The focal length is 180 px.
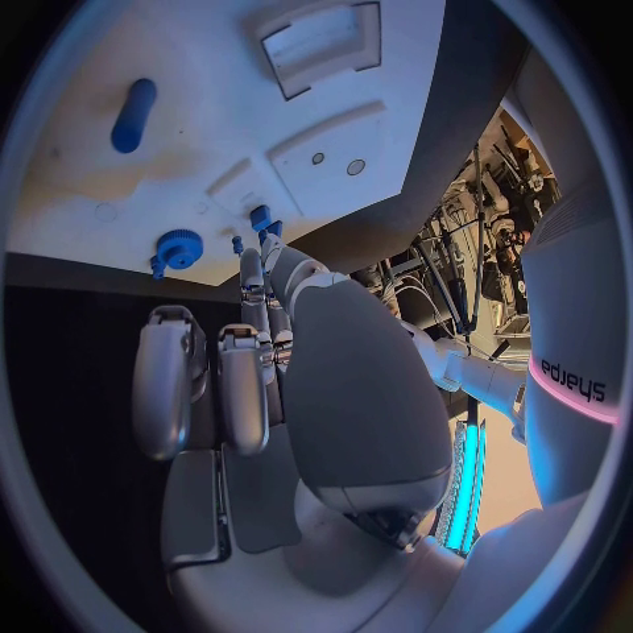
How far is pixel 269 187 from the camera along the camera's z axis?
0.17 meters

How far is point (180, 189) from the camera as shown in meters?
0.12

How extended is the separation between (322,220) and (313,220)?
0.02m

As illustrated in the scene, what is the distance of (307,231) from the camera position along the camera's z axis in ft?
0.94

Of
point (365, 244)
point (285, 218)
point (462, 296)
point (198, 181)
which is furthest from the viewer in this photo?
point (462, 296)

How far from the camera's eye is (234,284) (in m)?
0.41

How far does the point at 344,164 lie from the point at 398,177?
11.0cm

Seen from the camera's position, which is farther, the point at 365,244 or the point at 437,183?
the point at 365,244

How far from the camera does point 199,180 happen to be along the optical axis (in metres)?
0.12

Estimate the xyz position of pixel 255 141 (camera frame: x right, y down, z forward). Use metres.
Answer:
(-0.047, -0.116, 0.117)

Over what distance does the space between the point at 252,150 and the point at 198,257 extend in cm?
14.0

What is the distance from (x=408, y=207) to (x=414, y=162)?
0.437 ft

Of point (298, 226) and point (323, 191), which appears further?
point (298, 226)

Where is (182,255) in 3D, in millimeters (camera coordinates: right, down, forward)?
(-156, -59, 178)

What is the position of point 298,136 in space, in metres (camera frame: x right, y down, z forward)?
(-0.011, -0.124, 0.124)

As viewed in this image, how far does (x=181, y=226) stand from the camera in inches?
6.34

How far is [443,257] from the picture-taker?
670 mm

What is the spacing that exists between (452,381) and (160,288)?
69.4cm

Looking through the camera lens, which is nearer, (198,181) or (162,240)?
(198,181)

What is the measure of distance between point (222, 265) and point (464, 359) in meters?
0.60

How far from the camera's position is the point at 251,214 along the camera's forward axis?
0.610 feet

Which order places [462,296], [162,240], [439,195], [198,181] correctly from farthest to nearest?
[462,296] > [439,195] > [162,240] > [198,181]

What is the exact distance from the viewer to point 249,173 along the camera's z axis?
5.53 inches
